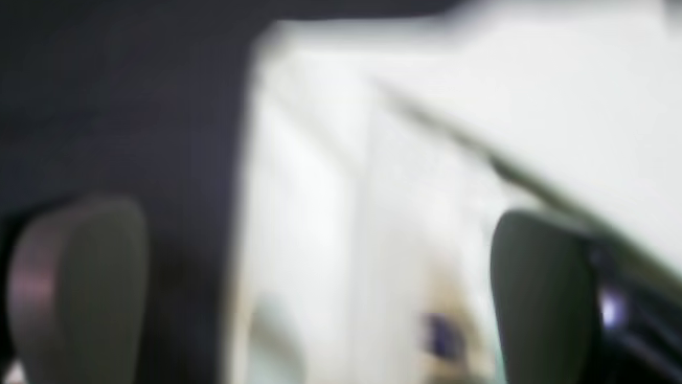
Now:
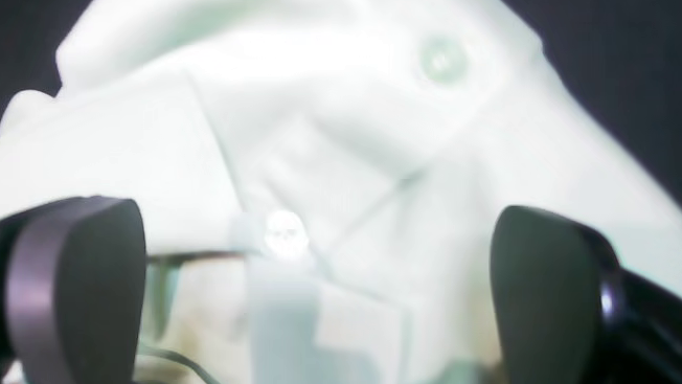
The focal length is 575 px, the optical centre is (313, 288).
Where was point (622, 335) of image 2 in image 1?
on the gripper
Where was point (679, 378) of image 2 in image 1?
on the gripper
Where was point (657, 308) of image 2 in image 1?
on the gripper
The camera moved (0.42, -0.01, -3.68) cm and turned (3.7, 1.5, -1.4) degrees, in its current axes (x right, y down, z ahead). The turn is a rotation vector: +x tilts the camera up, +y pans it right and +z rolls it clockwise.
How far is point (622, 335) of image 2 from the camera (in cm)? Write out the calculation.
Same point in image 1: it moves with the camera, so can't triangulate
Depth by eye ~ 7.2 cm
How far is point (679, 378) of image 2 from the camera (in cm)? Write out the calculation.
Same point in image 1: it moves with the camera, so can't triangulate
Depth by eye ~ 6.6 cm
